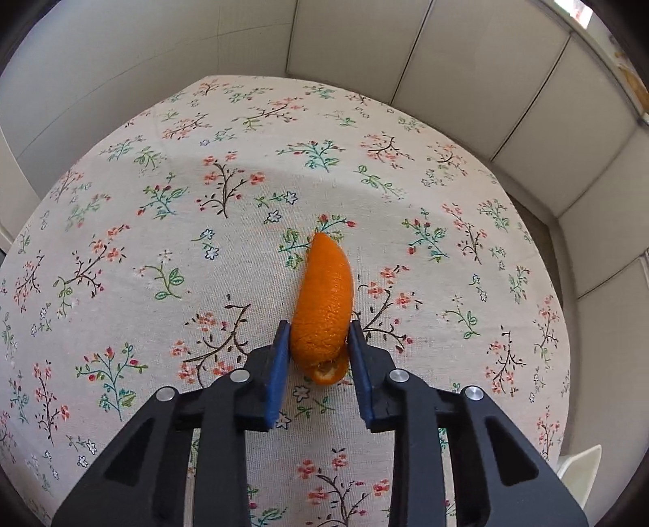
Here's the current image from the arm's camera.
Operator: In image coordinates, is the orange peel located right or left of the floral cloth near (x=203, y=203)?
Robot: right
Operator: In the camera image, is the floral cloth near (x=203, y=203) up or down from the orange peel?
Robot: up
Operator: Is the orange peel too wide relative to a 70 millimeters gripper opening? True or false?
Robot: false
